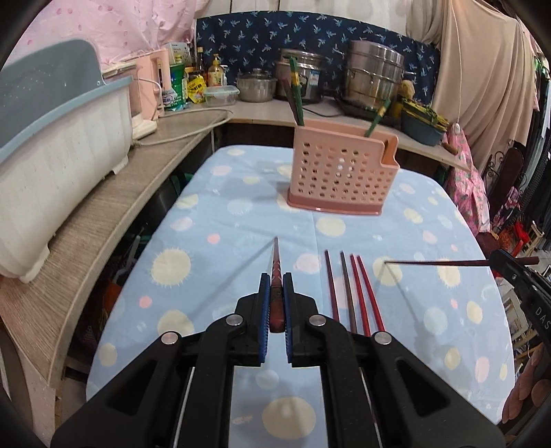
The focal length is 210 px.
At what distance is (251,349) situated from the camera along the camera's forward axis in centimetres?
6.4

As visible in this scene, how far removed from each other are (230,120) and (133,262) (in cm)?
53.1

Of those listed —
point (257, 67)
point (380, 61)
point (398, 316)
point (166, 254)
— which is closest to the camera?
point (398, 316)

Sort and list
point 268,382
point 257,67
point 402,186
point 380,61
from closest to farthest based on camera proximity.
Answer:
point 268,382
point 402,186
point 380,61
point 257,67

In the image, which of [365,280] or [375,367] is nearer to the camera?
[375,367]

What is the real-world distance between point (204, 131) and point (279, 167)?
0.693ft

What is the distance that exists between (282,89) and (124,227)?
2.919 feet

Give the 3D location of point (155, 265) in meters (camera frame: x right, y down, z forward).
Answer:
(-0.174, 0.061, 0.266)

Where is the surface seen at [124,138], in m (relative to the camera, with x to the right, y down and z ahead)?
(-0.279, -0.155, 0.292)

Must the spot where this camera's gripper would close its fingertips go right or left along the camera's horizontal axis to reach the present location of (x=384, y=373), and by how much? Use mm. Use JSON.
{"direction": "right", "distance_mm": 32}

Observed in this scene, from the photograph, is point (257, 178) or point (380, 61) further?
point (380, 61)

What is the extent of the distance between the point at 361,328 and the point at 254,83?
3.000ft

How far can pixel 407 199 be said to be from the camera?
16.59 inches

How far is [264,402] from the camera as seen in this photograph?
0.515 feet

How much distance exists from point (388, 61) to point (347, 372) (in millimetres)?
988

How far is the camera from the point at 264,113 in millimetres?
692

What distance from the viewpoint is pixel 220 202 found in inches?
14.58

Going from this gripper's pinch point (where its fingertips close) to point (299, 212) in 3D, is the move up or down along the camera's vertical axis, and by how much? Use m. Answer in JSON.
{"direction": "up", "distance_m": 0.053}

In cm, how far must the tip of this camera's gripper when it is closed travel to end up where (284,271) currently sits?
15.0

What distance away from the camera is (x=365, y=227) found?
0.34 m

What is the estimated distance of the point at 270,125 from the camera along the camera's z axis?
2.432ft

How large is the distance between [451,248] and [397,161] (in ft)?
1.99

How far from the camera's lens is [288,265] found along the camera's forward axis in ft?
0.93

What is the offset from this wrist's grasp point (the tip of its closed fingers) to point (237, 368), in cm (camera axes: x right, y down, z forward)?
(-4.1, 11.8, 5.2)

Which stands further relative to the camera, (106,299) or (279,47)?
(279,47)

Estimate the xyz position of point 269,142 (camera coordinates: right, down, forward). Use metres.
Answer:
(-0.028, -0.324, 0.811)

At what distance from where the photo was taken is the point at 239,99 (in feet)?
2.81
